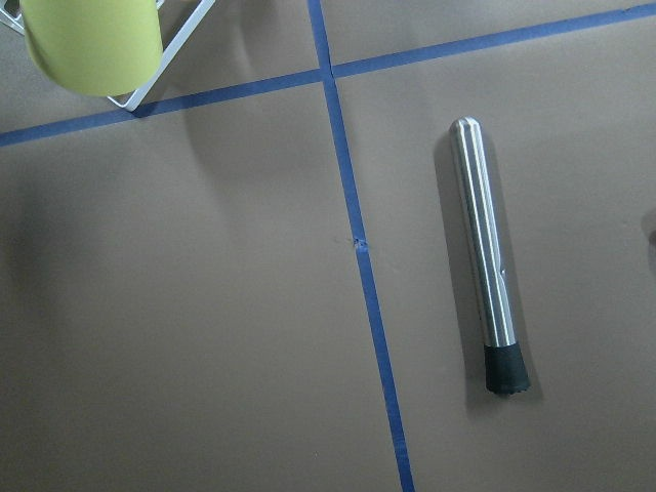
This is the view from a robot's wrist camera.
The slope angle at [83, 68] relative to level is 60 deg.
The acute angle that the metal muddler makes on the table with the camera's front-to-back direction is 8 deg.
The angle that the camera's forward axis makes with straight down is 2 deg.
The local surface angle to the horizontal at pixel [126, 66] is 72 deg.
